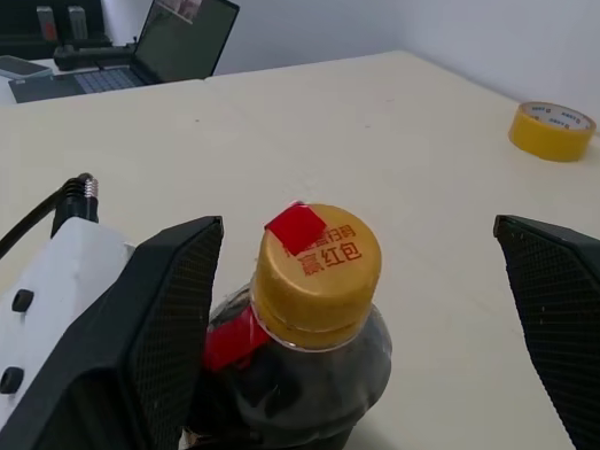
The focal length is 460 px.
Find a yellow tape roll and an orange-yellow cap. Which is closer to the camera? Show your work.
Yellow tape roll: pixel (554, 132), depth: about 49.1 cm
Orange-yellow cap: pixel (312, 295), depth: about 9.7 cm
Depths: 9.7 < 49.1
Closer: orange-yellow cap
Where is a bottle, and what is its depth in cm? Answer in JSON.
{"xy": [297, 365], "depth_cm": 11.7}
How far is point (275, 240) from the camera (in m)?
0.105
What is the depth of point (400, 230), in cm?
37.2
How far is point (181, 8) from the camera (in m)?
0.884
